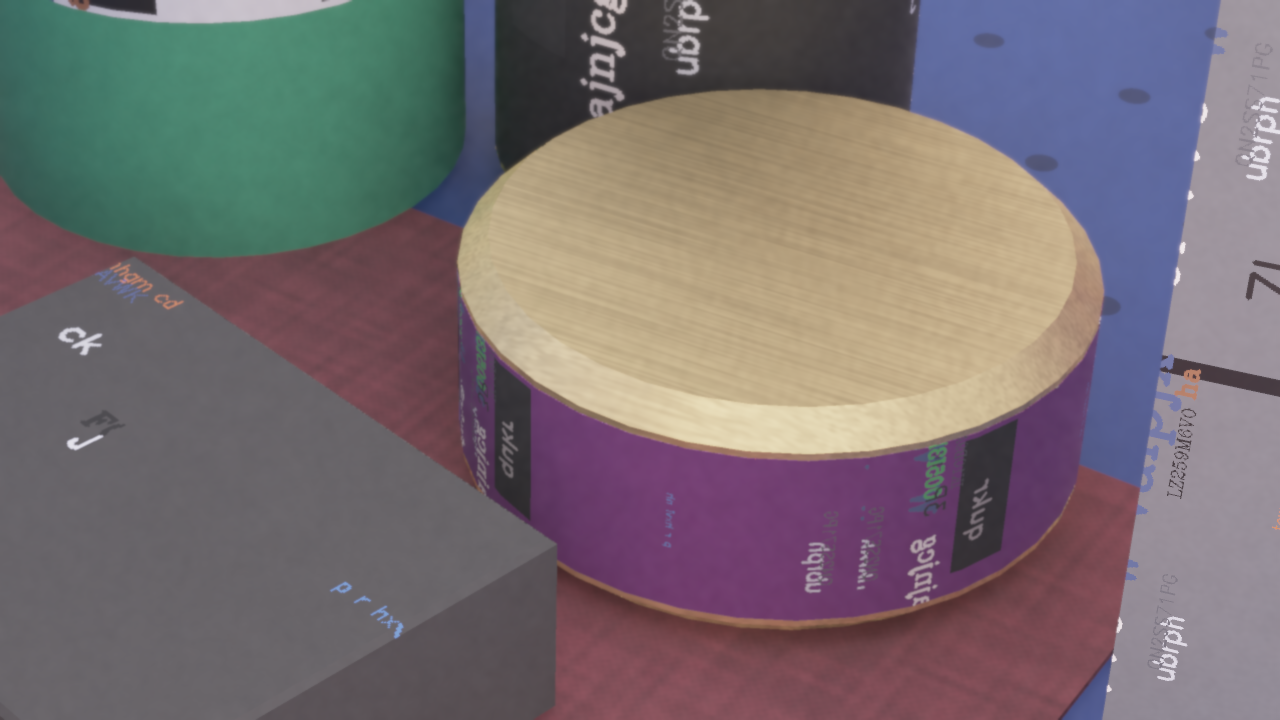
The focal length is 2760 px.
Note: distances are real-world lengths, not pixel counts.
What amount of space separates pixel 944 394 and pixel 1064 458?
0.097 ft

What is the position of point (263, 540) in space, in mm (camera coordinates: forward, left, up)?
(320, 44, -21)

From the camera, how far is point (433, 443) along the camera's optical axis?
38.1cm

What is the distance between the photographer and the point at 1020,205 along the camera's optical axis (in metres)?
0.369

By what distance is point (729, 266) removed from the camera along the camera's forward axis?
0.355 meters

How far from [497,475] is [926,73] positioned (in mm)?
148

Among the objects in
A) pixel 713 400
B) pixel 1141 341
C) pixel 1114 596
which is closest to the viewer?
pixel 713 400

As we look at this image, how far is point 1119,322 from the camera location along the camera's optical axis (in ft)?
1.350

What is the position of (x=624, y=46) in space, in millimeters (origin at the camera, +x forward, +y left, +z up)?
(399, 2, 45)

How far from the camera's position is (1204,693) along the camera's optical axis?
23.8 centimetres

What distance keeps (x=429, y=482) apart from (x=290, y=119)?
3.78 inches

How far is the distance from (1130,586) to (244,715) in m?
0.105

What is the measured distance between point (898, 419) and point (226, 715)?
0.293 ft

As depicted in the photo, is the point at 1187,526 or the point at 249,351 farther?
the point at 249,351

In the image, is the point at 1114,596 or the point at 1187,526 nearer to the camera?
the point at 1187,526

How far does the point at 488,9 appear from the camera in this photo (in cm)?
48.7

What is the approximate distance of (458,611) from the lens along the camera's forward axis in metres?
0.314

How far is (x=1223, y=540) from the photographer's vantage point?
0.751 ft

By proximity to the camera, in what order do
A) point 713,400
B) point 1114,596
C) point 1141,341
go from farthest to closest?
point 1141,341 > point 1114,596 > point 713,400

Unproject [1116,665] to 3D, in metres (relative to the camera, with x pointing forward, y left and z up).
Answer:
(0.240, -0.041, -0.027)

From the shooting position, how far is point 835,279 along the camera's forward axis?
1.159ft

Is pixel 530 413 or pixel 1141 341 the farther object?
pixel 1141 341

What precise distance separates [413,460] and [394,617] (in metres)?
0.029
